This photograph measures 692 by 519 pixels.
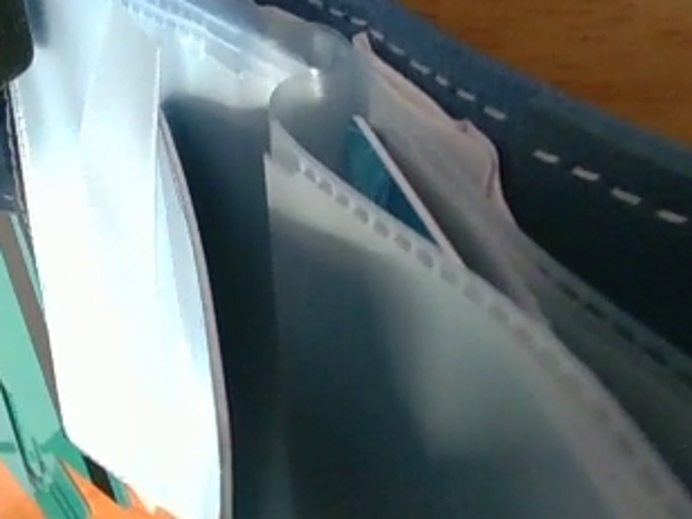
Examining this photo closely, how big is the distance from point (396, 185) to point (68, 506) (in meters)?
0.202

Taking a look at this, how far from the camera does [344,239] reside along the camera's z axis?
0.071m

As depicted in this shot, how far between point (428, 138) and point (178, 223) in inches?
1.26

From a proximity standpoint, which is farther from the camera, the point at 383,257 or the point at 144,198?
the point at 144,198

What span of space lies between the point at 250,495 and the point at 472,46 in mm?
53

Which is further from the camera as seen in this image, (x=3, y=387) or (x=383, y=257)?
(x=3, y=387)

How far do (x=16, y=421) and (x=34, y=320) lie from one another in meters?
0.065

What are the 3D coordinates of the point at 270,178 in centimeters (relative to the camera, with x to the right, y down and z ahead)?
(-0.7, -0.7, 7.6)

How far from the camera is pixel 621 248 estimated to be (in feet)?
0.208

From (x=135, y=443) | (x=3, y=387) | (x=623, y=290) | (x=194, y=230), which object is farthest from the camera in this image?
(x=3, y=387)

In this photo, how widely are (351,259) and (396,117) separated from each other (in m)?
0.012

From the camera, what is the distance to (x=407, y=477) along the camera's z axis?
74 millimetres

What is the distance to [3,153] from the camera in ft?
0.444

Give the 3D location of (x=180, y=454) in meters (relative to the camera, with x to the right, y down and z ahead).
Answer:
(-0.023, 0.027, 0.119)

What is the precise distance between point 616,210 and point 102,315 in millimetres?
79

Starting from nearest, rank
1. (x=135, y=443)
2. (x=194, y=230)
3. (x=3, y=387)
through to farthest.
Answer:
(x=194, y=230) → (x=135, y=443) → (x=3, y=387)

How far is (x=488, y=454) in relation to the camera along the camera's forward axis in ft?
0.212

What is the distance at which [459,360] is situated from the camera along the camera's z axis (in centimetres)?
6.4

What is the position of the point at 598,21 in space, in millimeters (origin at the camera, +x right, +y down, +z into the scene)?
(17, -16, 65)

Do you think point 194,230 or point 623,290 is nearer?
point 623,290

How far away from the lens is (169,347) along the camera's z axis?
0.108 meters

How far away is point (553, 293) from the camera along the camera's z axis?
0.207 feet

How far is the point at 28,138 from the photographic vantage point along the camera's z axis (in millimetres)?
124
